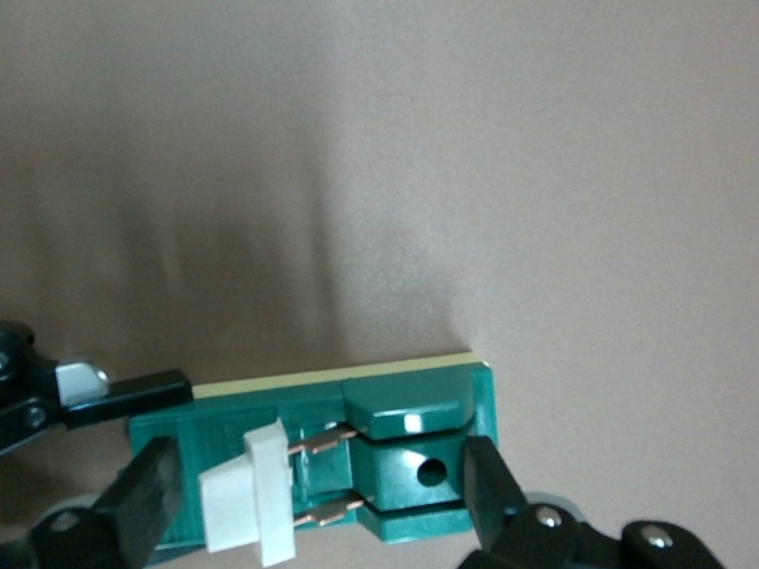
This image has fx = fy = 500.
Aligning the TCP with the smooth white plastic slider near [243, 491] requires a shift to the left.
